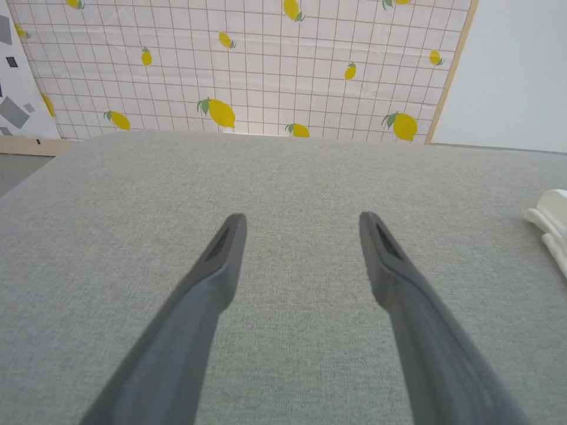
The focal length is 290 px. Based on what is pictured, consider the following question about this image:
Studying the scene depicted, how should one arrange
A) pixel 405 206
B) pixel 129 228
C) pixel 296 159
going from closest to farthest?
pixel 129 228 < pixel 405 206 < pixel 296 159

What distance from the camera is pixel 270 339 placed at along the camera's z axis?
0.638 feet

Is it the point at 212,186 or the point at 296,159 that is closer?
the point at 212,186

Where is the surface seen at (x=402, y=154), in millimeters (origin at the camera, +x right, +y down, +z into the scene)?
(166, -82, 399)

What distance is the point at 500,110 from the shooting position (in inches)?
41.03

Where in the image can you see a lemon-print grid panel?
[245, 64]

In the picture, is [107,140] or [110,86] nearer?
[107,140]

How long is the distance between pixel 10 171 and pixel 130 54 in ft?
2.071

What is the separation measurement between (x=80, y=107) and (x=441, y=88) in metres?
1.151

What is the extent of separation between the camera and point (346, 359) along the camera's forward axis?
0.185m

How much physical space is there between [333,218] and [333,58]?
701mm

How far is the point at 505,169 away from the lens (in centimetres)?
37.7

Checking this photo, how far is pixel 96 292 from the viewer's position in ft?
0.713

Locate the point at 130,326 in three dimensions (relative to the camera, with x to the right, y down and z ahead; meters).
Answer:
(-0.102, 0.077, 0.198)

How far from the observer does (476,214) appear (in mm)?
291

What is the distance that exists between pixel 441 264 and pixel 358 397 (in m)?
0.130

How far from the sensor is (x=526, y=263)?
0.789ft

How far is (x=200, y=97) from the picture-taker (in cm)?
90.7
